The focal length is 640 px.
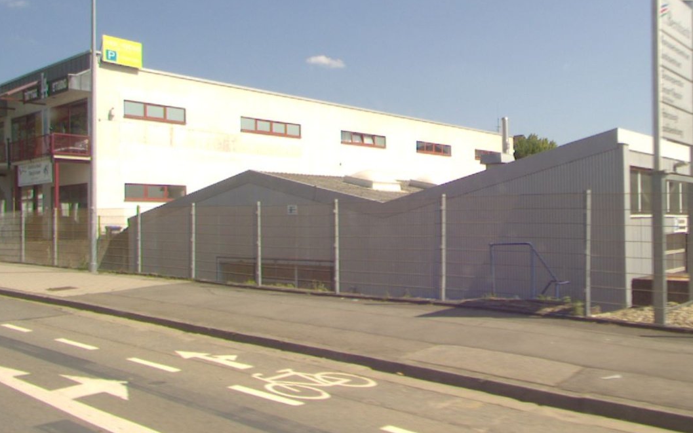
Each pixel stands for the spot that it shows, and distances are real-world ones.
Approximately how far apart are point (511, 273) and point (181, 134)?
24965 mm

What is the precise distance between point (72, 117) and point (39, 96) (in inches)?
70.4

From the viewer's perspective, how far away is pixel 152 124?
3471 cm

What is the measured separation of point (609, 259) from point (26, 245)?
1864 cm

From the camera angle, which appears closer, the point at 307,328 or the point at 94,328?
the point at 307,328

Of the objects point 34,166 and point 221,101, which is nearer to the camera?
point 34,166

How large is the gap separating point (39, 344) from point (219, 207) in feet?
49.5

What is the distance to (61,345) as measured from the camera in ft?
28.7

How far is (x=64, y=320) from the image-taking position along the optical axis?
11031 mm

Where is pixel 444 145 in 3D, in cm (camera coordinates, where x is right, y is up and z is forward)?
(796, 551, 5132)

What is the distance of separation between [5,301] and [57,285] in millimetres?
1847

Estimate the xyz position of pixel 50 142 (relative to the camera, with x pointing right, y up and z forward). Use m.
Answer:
(-15.20, 3.73, 36.51)

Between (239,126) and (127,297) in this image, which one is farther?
(239,126)

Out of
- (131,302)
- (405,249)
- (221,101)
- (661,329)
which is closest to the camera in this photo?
(661,329)

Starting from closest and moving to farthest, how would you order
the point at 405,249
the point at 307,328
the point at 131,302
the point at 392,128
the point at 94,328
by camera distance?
the point at 307,328
the point at 94,328
the point at 131,302
the point at 405,249
the point at 392,128

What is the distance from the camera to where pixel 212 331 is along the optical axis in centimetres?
935

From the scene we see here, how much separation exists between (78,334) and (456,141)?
4519 centimetres

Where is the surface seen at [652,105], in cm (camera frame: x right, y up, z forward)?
(401, 140, 794)

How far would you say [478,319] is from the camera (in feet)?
28.9

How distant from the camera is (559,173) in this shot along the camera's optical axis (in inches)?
549

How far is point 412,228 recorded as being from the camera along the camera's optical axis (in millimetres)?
17160

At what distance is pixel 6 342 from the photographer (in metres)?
9.07

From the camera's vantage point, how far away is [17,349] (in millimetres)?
8525
